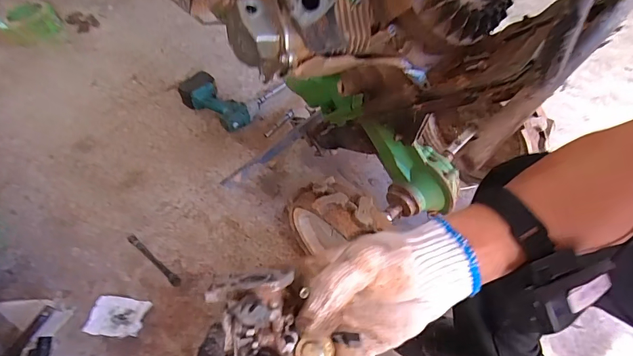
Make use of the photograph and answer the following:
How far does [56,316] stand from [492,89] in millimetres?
990

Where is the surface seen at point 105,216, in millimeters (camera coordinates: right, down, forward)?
(-575, 105, 1024)

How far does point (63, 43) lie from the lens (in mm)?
1576

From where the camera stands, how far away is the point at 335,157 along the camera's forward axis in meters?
1.066

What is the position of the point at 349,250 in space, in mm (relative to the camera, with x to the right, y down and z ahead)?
(23, 49, 255)

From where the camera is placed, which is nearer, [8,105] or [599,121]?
[599,121]

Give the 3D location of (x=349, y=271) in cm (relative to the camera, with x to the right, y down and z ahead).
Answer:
(2.1, 6.1, 24.3)

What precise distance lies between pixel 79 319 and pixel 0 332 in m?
0.154

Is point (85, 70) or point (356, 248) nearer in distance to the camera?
point (356, 248)

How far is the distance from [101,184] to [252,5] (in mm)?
905

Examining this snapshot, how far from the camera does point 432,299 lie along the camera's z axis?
0.273m

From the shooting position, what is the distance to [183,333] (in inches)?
32.16

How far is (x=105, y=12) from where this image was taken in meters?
1.695

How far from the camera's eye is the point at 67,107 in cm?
130.0

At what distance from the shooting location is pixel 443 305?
279 millimetres

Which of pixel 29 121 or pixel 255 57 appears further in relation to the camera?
pixel 29 121

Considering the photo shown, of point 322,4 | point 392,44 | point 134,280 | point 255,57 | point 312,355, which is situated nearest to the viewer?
point 312,355

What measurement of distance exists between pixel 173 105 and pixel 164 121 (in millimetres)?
81

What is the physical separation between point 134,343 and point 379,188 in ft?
2.236

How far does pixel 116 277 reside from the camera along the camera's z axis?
90.6 centimetres

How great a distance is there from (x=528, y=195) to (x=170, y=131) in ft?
3.706

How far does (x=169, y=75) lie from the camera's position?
4.615 feet

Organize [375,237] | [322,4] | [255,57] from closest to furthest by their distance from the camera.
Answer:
1. [375,237]
2. [322,4]
3. [255,57]
